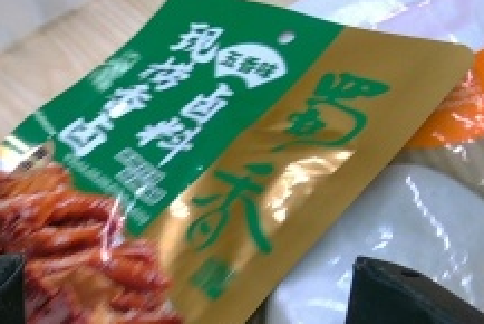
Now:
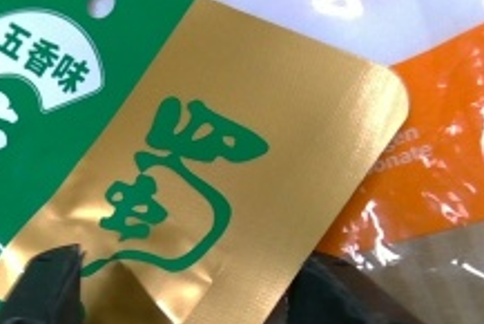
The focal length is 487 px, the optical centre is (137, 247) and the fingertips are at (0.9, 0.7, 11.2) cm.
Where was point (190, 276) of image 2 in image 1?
[341, 149]
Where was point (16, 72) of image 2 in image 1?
[232, 73]
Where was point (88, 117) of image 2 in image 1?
[276, 87]
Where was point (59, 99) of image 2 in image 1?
[258, 82]
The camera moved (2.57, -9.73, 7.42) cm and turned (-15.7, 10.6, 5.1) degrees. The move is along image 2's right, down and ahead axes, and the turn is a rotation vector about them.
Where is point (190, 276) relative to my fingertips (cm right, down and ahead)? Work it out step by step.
Same point in image 1: (341, 149)
Lens distortion: small
With the camera's turn undone = (341, 149) rotated by (15.7, -10.6, -5.1) degrees = (240, -7)
Disparity in y = -7 - 276 = -283 px
Pixels from centre = -7 - 247 = -254 px
Depth = (focal length × move down - pixels from centre × move ahead) / disparity = (487 × (-9.73) - (-254) × 7.42) / (-283) = (-4738.51 - (-1884.68)) / (-283) = -2853.83 / (-283) = 10.1 cm
Right of the camera = (x - centre x) × depth / focal length = (190 - 137) × 10.1 / 487 = 1.1 cm
Down from the camera = (y - centre y) × depth / focal length = (276 - 247) × 10.1 / 487 = 0.6 cm
From the fingertips = (right, down, depth) - fingertips = (1.1, 0.6, 10.1) - (0.9, 0.7, 11.2) = (0.2, -0.1, -1.1) cm
Between the fingers? yes
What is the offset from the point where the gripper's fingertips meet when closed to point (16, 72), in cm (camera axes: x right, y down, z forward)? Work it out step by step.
Same point in image 1: (232, 73)
Lens distortion: small
With the camera's turn undone = (232, 73) rotated by (15.7, -10.6, -5.1) degrees = (123, -99)
Disparity in y = -99 - 72 = -171 px
Pixels from centre = -99 - 247 = -346 px
Depth = (focal length × move down - pixels from centre × move ahead) / disparity = (487 × (-9.73) - (-346) × 7.42) / (-171) = (-4738.51 - (-2567.32)) / (-171) = -2171.19 / (-171) = 12.7 cm
Right of the camera = (x - centre x) × depth / focal length = (16 - 137) × 12.7 / 487 = -3.2 cm
Down from the camera = (y - centre y) × depth / focal length = (72 - 247) × 12.7 / 487 = -4.6 cm
From the fingertips = (right, down, depth) - fingertips = (-3.2, -4.6, 12.7) - (0.9, 0.7, 11.2) = (-4.1, -5.3, 1.5) cm
Between the fingers? no
